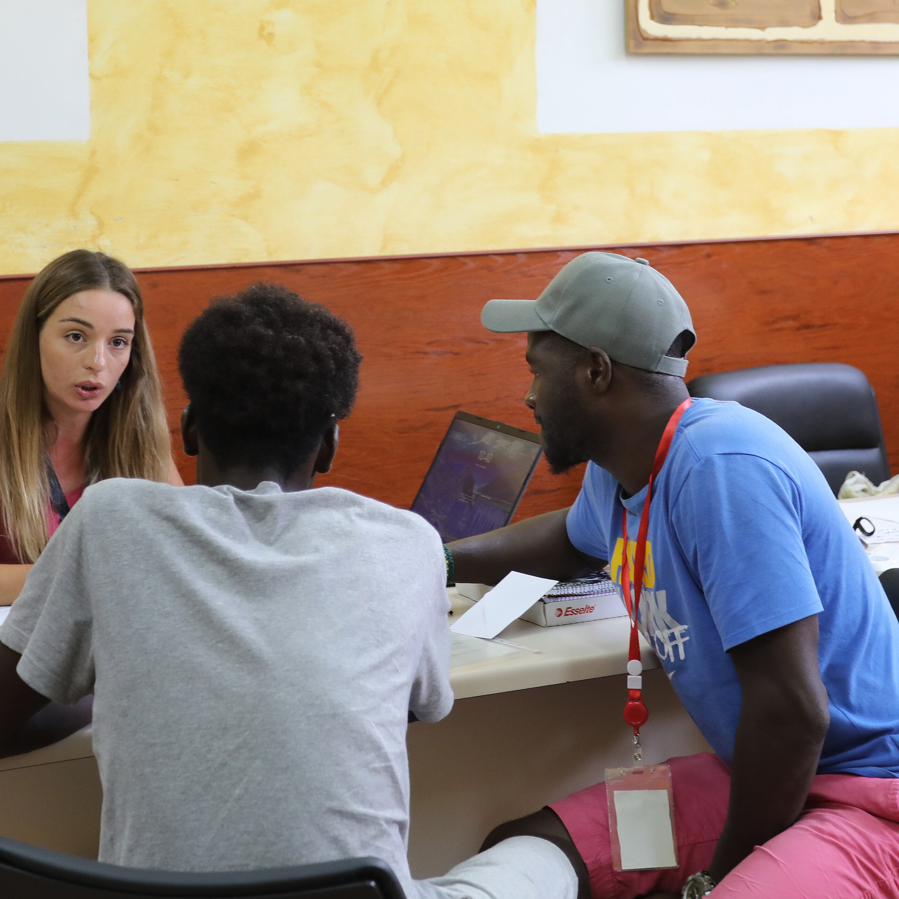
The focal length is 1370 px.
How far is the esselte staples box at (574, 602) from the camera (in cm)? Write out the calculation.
Opposite edges: (522, 616), (622, 599)
Physical size ≈ 14.7 cm
Size in the image = √((622 − 522)² + (616 − 599)²) = 101 px
Distance from the camera = focal length × physical size ÷ size in the image = 1370 × 14.7 ÷ 101 = 199.4 cm
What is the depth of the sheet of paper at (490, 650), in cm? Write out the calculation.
Opposite edges: (450, 635), (521, 649)
Physical size ≈ 9.7 cm
Size in the image = √((521 − 450)² + (649 − 635)²) = 72 px
Distance from the camera = focal length × physical size ÷ size in the image = 1370 × 9.7 ÷ 72 = 184.6 cm
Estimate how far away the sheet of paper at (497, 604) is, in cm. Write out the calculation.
Opposite edges: (451, 629), (554, 581)
Physical size ≈ 16.2 cm
Size in the image = √((554 − 451)² + (629 − 581)²) = 114 px
Distance from the camera = focal length × physical size ÷ size in the image = 1370 × 16.2 ÷ 114 = 194.7 cm
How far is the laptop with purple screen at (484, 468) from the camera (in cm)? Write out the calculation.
Opposite edges: (501, 423), (444, 542)
Physical size ≈ 20.7 cm
Size in the image = √((501 − 444)² + (542 − 423)²) = 132 px
Distance from the camera = focal length × physical size ÷ size in the image = 1370 × 20.7 ÷ 132 = 214.8 cm
